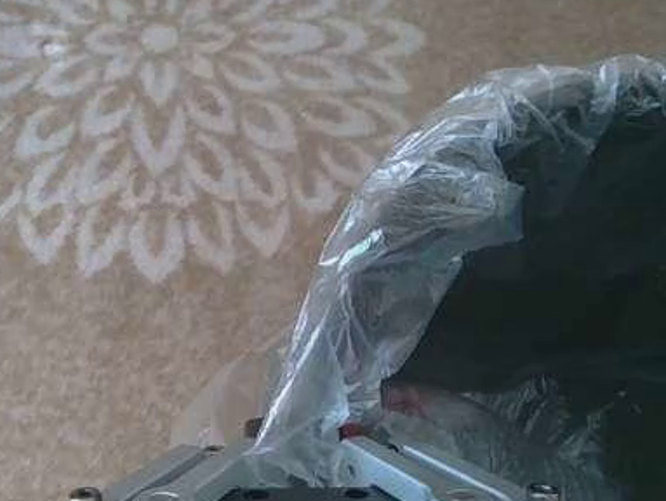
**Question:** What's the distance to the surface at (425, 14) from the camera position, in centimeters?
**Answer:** 64.0 centimeters.

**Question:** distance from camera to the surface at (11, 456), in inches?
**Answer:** 16.9 inches.

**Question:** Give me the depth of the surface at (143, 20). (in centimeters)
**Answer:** 58.9 centimeters.

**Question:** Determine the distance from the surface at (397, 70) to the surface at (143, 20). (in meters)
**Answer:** 0.225 meters.

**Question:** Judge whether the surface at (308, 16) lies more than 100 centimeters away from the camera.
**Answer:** No.

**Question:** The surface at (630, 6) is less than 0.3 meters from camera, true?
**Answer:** No.

